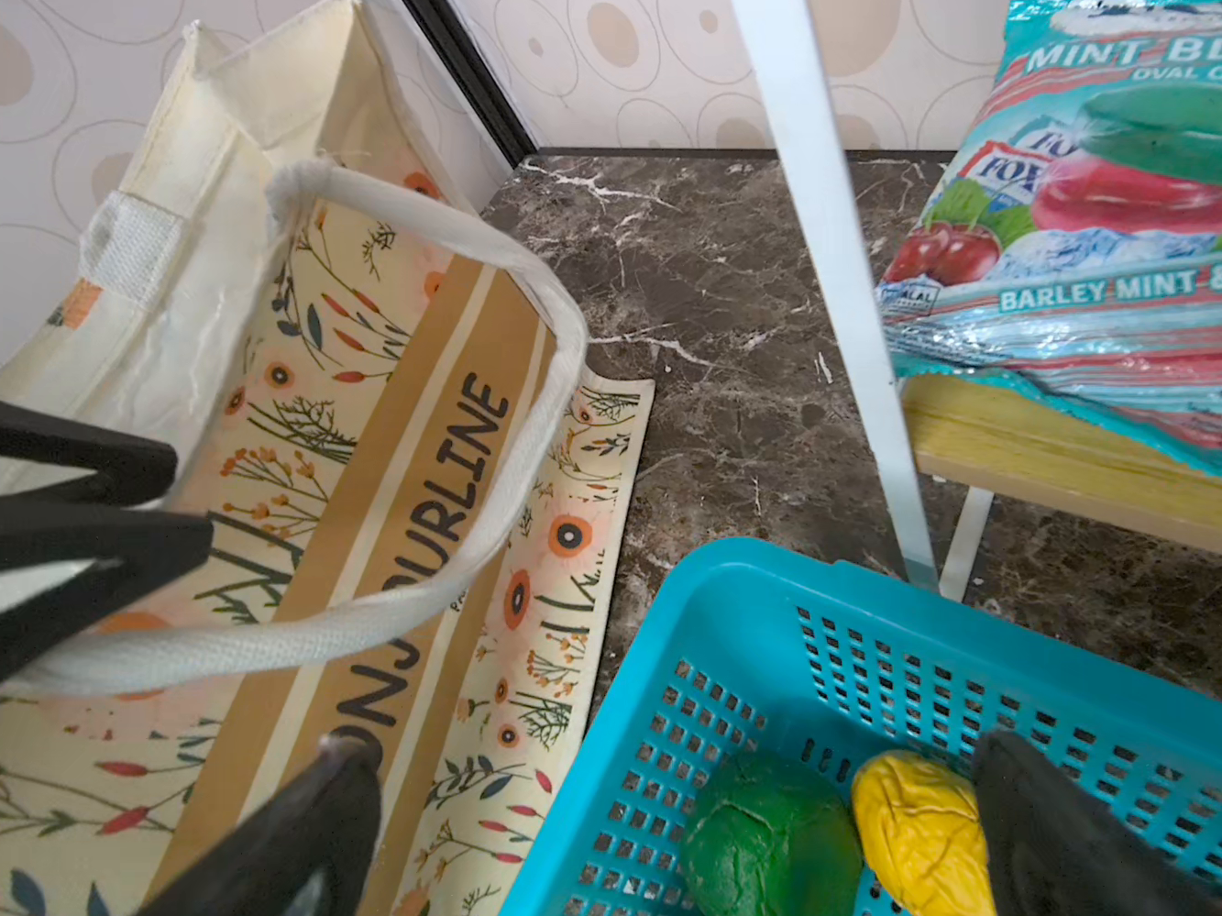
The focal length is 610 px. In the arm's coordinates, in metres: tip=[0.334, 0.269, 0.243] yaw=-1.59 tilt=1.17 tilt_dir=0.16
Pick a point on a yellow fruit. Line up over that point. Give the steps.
Yellow fruit: pixel (925, 848)
Going straight down, the gripper lands at: (865, 863)
Gap right in the picture ≈ 0.024 m
Gap up in the picture ≈ 0.002 m
Picture right, in the arm's axes = (cos(yaw), sin(yaw)) = (cos(-1.59), sin(-1.59)) = (-0.019, -1.000)
Picture up, in the arm's axes = (-sin(yaw), cos(yaw)) = (1.000, -0.019)
Move = gap right × picture right + gap up × picture up = 0.024 × (-0.019, -1.000) + 0.002 × (1.000, -0.019) = (0.002, -0.024) m
Goal = tip + move = (0.334, 0.269) + (0.002, -0.024) = (0.336, 0.245) m
Distance to move = √(0.002² + (-0.024)²) = 0.024 m
Lined up to begin with (within 0.02 m)? 0.024 ≥ 0.02, so no
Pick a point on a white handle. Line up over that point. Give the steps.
White handle: pixel (100, 661)
Going straight down, the gripper lands at: (865, 863)
Gap right in the picture ≈ -0.159 m
Gap up in the picture ≈ 0.035 m
Picture right, in the arm's axes = (cos(yaw), sin(yaw)) = (cos(-1.59), sin(-1.59)) = (-0.019, -1.000)
Picture up, in the arm's axes = (-sin(yaw), cos(yaw)) = (1.000, -0.019)
Move = gap right × picture right + gap up × picture up = -0.159 × (-0.019, -1.000) + 0.035 × (1.000, -0.019) = (0.038, 0.158) m
Goal = tip + move = (0.334, 0.269) + (0.038, 0.158) = (0.372, 0.427) m
Distance to move = √(0.038² + 0.158²) = 0.163 m
Lined up to begin with (within 0.02 m)? 0.163 ≥ 0.02, so no
